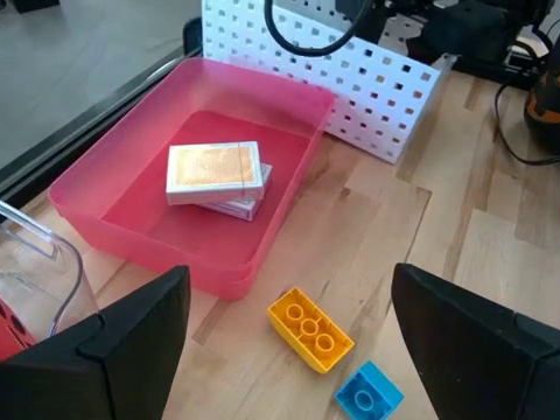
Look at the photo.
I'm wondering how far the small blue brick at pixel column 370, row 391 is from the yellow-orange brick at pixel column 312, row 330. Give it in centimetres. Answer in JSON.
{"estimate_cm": 6.1}
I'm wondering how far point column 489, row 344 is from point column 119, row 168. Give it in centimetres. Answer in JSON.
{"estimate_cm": 38.0}
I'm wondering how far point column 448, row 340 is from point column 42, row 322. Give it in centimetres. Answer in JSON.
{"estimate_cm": 31.9}
